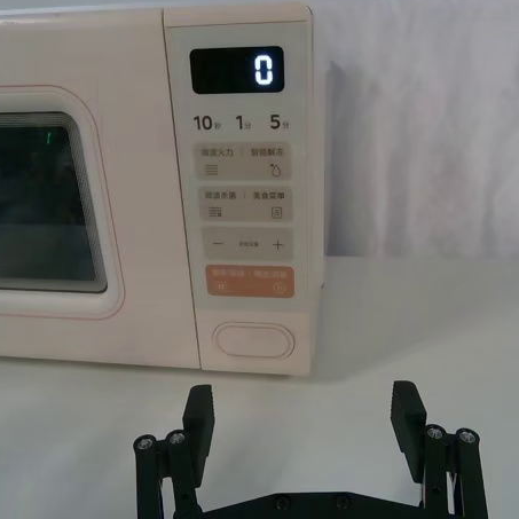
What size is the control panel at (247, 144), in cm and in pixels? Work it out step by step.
True size ≈ 21.8 cm
Edges: (237, 12), (264, 357)
Apparent size = √((264 - 237)² + (357 - 12)²) = 346 px
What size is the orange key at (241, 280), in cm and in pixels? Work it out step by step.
True size ≈ 5.8 cm
Edges: (206, 280), (293, 282)
Apparent size = √((293 - 206)² + (282 - 280)²) = 87 px
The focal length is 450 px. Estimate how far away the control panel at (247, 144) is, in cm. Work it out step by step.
Distance from the camera = focal length · true size / apparent size = 450 · 21.8 / 346 = 28.4 cm
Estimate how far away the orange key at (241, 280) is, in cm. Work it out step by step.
Distance from the camera = focal length · true size / apparent size = 450 · 5.8 / 87 = 30.0 cm
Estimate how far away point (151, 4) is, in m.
0.77
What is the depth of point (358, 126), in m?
0.58
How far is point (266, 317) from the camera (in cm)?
30.7
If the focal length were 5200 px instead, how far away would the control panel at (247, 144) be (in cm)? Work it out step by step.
Distance from the camera = focal length · true size / apparent size = 5200 · 21.8 / 346 = 327.6 cm
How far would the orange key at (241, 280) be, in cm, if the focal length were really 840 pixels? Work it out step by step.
Distance from the camera = focal length · true size / apparent size = 840 · 5.8 / 87 = 56.0 cm
